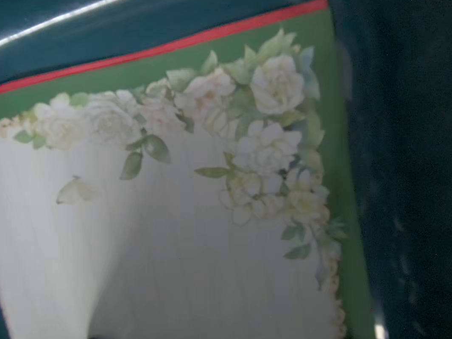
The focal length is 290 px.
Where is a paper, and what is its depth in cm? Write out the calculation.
Location: (159, 169)
Endpoints: (3, 312), (356, 221)
Size in pixels = sqrt((356 - 3)^2 + (312 - 221)^2) = 365 px
Physical size ≈ 12.2 cm
Distance = focal length * physical size / size in pixels = 290 * 12.2 / 365 = 9.7 cm
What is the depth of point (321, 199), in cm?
8.6
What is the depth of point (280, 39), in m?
0.081
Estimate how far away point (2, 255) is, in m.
0.097
